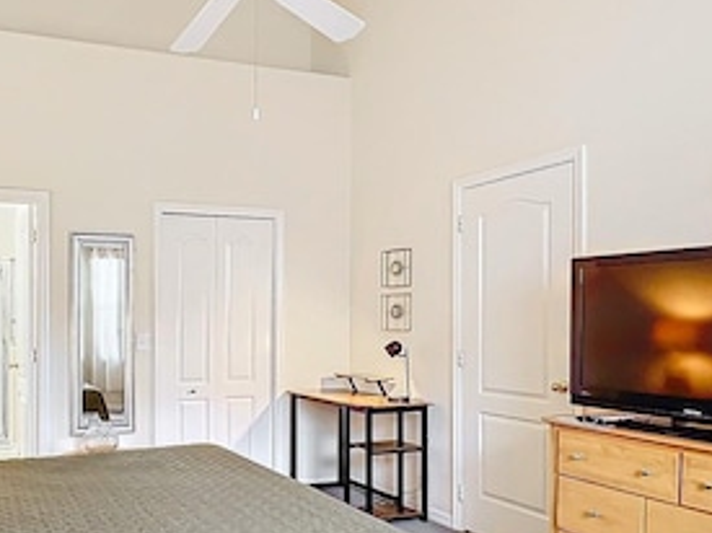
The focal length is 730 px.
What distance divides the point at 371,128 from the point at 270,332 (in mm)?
1602

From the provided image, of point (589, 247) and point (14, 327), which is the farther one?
point (14, 327)

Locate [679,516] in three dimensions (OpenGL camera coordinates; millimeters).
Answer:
(1080, -886, -2831)

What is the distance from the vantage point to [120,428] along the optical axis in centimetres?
450

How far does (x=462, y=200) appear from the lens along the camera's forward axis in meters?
4.57

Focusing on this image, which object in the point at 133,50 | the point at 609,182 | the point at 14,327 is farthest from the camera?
the point at 14,327

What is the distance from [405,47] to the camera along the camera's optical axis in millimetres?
5057

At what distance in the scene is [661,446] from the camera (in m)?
2.91

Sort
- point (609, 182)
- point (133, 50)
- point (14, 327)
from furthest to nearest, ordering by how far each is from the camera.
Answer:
point (14, 327)
point (133, 50)
point (609, 182)

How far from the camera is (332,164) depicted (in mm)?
5481

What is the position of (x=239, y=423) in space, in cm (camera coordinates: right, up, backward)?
(-84, -111, -501)

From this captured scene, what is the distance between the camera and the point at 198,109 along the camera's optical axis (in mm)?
4909

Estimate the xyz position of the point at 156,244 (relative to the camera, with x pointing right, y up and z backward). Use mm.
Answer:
(-1344, 145, -4692)

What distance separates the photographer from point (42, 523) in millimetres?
1830

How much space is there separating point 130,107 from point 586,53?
8.61 ft

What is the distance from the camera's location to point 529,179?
4.16 meters

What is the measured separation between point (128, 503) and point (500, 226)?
2802mm

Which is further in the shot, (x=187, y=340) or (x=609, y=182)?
(x=187, y=340)

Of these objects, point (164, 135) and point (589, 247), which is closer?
point (589, 247)

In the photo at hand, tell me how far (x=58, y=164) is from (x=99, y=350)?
1220 millimetres

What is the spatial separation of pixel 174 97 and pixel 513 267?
240 centimetres

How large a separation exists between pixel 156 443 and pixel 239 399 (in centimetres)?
68

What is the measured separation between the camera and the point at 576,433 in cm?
320
